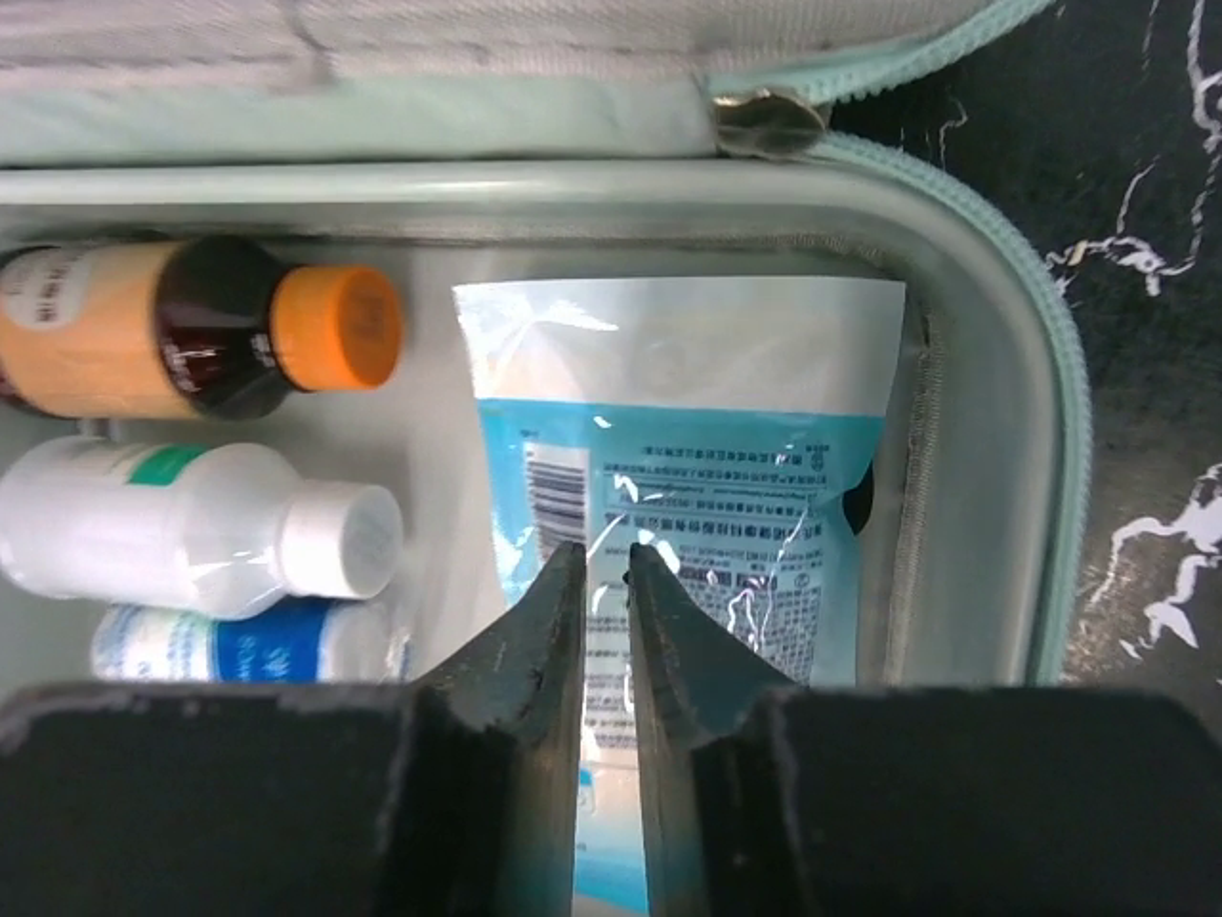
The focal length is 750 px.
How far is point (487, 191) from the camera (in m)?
0.106
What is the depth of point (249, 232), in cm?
17.5
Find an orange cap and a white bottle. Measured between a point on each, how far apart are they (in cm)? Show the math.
Orange cap: pixel (337, 319), depth ≈ 16.0 cm
White bottle: pixel (218, 533), depth ≈ 17.8 cm
Gap across the image ≈ 5.9 cm
Depth gap = 17.8 - 16.0 = 1.8 cm
Straight-line distance = √(gap across the image² + depth gap²) = √(5.9² + 1.8²) = 6.2 cm
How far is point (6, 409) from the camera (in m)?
0.193
